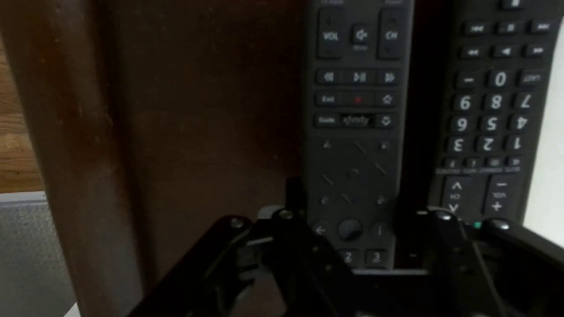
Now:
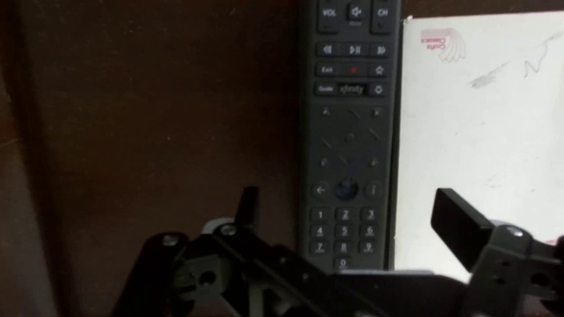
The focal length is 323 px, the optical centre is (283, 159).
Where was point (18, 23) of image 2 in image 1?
[116, 36]
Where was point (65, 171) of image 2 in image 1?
[162, 195]
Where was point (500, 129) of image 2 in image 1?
out of view
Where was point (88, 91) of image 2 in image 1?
[191, 109]
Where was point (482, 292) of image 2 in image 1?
on the gripper
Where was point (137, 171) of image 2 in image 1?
[239, 192]
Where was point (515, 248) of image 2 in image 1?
on the gripper
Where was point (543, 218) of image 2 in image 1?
out of view
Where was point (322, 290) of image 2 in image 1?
on the gripper
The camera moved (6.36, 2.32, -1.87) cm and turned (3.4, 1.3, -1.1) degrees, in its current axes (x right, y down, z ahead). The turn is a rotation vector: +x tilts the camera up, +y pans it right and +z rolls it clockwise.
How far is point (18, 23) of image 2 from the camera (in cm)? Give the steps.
Match in image 1: (116, 36)
Lens distortion: small
With the camera's turn undone = (116, 36) rotated by (-3.4, -1.3, 1.1) degrees = (112, 53)
Shift in x = 112 - 18 = 94 px
Pixels from centre = 112 - 283 = -171 px
Depth = (focal length × move right - pixels from centre × move ahead) / shift = (323 × 6.36 - (-171) × (-1.87)) / 94 = (2054.28 - 319.77) / 94 = 1734.51 / 94 = 18.5 cm
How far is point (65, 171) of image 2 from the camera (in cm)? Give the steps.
Match in image 1: (162, 195)
Lens distortion: small
With the camera's turn undone = (162, 195) rotated by (-3.4, -1.3, 1.1) degrees = (152, 213)
Shift in x = 152 - 65 = 87 px
Pixels from centre = 152 - 283 = -131 px
Depth = (focal length × move right - pixels from centre × move ahead) / shift = (323 × 6.36 - (-131) × (-1.87)) / 87 = (2054.28 - 244.97) / 87 = 1809.31 / 87 = 20.8 cm
